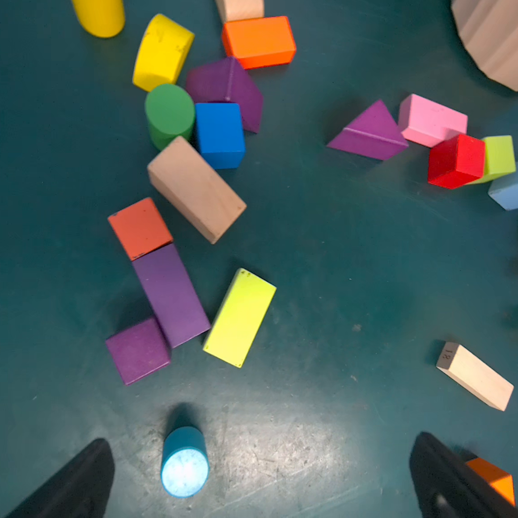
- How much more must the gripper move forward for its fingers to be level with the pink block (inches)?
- 8.6 inches.
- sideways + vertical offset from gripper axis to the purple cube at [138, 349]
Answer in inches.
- Left 2.9 inches; down 1.3 inches.
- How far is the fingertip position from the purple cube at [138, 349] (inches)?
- 4.4 inches.
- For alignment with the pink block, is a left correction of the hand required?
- No.
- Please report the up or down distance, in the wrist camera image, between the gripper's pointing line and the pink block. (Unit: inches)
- Up 3.1 inches.
